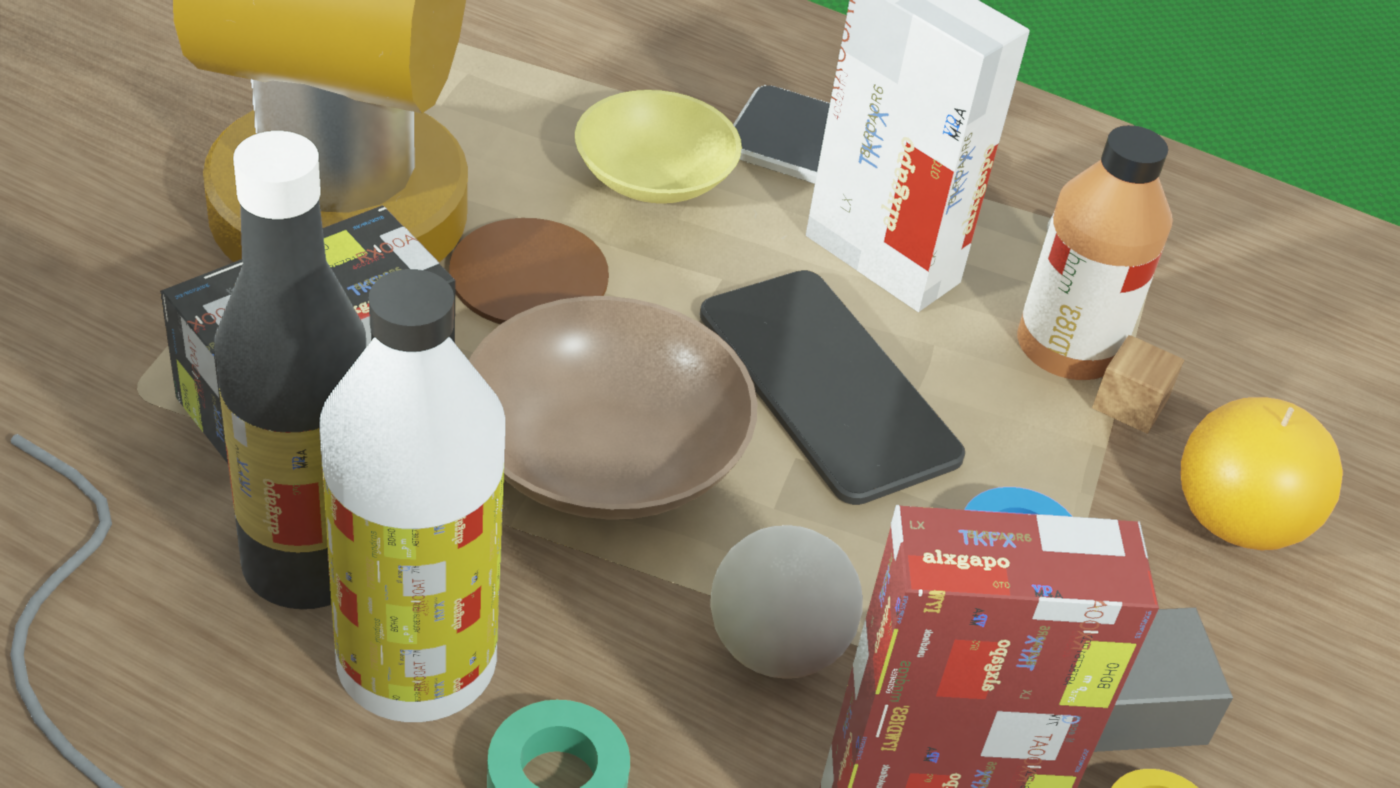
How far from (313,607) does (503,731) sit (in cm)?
11.6

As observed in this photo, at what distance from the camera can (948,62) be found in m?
0.89

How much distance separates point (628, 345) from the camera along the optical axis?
0.92 metres

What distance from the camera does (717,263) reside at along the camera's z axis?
3.278 ft

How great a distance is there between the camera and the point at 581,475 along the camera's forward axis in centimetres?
87.3

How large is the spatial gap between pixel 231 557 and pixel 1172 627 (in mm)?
423

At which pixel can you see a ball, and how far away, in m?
(786, 601), 0.761 m

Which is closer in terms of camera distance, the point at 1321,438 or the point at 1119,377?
the point at 1321,438

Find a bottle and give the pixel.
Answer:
(282,370)

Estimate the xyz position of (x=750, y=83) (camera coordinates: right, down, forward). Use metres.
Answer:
(0.031, -0.192, 1.122)

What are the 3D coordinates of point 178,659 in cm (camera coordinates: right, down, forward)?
(-22.5, 11.5, 78.1)

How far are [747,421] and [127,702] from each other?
0.31 meters

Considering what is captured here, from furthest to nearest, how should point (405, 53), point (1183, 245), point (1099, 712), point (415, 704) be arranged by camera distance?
point (1183, 245) > point (405, 53) > point (415, 704) > point (1099, 712)

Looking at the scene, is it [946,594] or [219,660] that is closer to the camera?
[946,594]

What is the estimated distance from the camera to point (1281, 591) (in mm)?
873

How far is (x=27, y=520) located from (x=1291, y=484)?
1.911 feet

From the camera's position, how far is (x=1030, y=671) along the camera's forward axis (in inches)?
25.26

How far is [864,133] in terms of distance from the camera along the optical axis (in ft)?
3.12

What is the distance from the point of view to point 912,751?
2.222 ft
